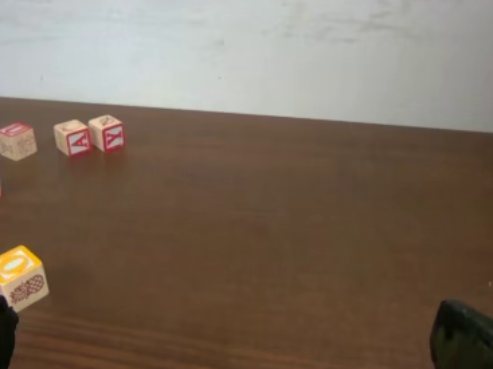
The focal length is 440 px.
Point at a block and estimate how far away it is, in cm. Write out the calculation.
Position in the image: (14, 270)
Edges: (4, 254), (31, 304)
Size in pixels = √((31 − 4)² + (304 − 254)²) = 57 px
Real size ≈ 4.1 cm
Distance = focal length × real size / size in pixels = 440 × 4.1 / 57 = 31.6 cm
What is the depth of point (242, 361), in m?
0.279
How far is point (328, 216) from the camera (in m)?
0.419
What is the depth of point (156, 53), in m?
0.600
